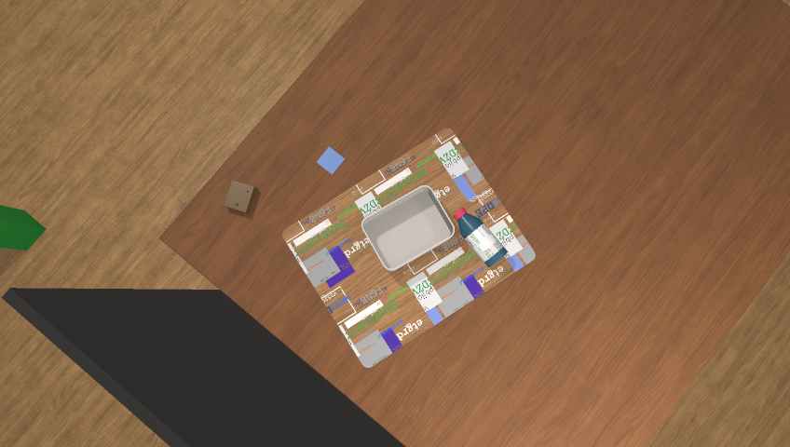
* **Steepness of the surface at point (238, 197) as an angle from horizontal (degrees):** 0
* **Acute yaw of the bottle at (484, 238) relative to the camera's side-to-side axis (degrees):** 51
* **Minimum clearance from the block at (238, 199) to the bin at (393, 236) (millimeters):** 251
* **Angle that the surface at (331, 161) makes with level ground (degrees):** 0
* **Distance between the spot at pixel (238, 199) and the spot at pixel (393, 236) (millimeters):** 346
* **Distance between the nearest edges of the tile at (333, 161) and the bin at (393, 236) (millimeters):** 132
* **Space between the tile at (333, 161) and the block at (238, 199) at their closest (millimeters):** 143
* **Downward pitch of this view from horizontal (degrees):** 83
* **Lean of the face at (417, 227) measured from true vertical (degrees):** 90
